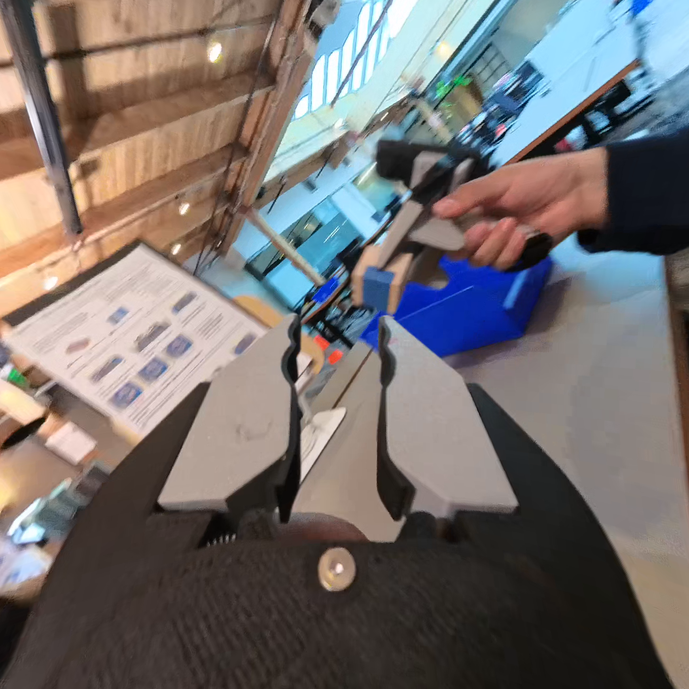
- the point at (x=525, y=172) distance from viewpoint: 26 centimetres
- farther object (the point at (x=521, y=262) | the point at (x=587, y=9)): the point at (x=587, y=9)
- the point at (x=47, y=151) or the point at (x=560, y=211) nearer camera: the point at (x=560, y=211)
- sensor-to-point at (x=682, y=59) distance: 291 centimetres
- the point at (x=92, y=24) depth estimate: 235 centimetres
